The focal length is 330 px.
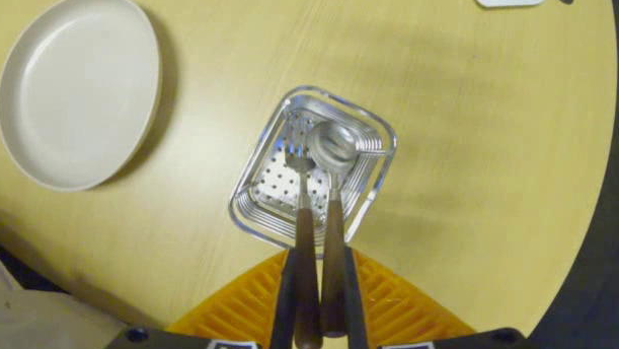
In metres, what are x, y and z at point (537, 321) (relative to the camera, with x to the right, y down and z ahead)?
(0.305, 0.251, 0.338)

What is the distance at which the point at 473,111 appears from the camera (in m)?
0.303

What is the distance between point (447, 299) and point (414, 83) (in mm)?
269

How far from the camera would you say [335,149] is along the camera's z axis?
0.283 meters

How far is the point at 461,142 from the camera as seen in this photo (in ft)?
1.001

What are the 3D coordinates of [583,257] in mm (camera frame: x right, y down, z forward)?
(409, 166, 366)

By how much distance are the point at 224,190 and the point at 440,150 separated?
20.9 centimetres

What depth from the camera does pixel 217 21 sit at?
0.936 feet

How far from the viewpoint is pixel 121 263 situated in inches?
12.08

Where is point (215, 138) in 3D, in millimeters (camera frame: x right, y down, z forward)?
(-87, -36, 296)

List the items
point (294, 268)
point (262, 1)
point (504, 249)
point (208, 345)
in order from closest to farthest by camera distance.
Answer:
1. point (208, 345)
2. point (294, 268)
3. point (262, 1)
4. point (504, 249)

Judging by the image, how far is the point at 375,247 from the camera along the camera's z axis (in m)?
0.311

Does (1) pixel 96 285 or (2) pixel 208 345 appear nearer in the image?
(2) pixel 208 345

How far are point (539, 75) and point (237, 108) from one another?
33.9 cm

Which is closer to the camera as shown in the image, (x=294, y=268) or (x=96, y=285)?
(x=294, y=268)

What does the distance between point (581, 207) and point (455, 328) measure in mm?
386

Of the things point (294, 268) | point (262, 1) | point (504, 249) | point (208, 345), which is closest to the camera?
point (208, 345)

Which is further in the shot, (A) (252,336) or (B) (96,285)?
(B) (96,285)

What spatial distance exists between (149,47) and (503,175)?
390 mm

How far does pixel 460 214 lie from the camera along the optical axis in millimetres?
312

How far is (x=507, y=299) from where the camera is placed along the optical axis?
0.329 metres

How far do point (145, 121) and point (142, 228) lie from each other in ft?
0.408

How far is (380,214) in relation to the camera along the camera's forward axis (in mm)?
307
